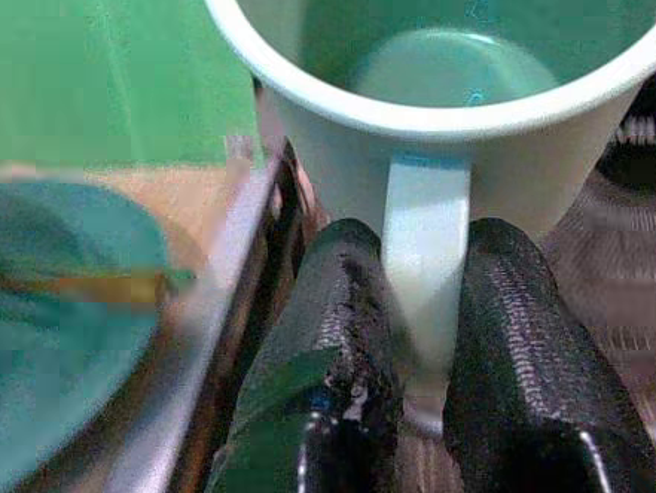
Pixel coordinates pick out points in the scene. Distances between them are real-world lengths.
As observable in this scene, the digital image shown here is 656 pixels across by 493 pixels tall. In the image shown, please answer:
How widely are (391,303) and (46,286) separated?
9.85 inches

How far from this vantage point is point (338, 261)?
0.078 m

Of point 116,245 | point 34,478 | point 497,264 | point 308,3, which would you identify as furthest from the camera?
point 116,245

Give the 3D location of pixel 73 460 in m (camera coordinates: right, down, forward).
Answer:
(-0.093, 0.078, 0.234)

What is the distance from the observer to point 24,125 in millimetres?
389

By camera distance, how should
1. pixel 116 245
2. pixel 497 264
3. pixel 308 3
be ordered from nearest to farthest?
pixel 497 264
pixel 308 3
pixel 116 245

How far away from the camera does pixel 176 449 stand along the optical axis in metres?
0.240

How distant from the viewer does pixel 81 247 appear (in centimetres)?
32.0

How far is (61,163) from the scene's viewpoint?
40.5 centimetres

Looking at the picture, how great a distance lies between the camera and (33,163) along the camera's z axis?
1.331 feet

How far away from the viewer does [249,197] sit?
0.377m

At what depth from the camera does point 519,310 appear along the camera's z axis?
6.7 centimetres

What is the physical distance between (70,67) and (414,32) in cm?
27.3

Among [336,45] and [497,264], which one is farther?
[336,45]

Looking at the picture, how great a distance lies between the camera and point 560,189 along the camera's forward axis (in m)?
0.098

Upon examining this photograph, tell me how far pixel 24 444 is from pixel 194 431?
0.196ft

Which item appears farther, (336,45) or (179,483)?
(179,483)

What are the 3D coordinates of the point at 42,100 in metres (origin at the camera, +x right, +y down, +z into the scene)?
(-0.175, -0.090, 0.377)

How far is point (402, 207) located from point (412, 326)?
0.016 meters

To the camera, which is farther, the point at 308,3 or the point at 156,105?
the point at 156,105

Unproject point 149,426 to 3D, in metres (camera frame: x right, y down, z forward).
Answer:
(-0.069, 0.069, 0.245)

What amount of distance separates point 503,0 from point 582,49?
24 millimetres
